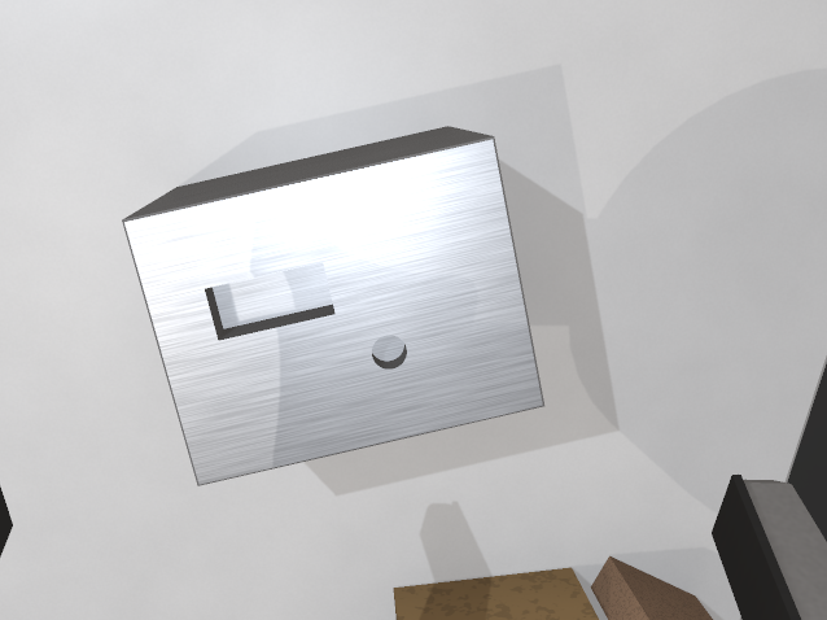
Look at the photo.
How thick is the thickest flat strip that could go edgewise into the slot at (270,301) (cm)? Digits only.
1
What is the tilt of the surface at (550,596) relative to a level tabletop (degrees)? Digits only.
90
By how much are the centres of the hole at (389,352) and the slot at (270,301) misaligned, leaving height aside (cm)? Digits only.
3
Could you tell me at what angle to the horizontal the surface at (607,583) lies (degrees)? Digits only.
90
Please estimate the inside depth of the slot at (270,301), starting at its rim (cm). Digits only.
1
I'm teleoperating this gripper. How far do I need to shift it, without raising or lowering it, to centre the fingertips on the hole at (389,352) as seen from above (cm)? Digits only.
1
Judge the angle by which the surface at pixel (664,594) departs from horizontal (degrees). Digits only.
90
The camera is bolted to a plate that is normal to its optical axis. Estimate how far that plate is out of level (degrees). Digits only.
14
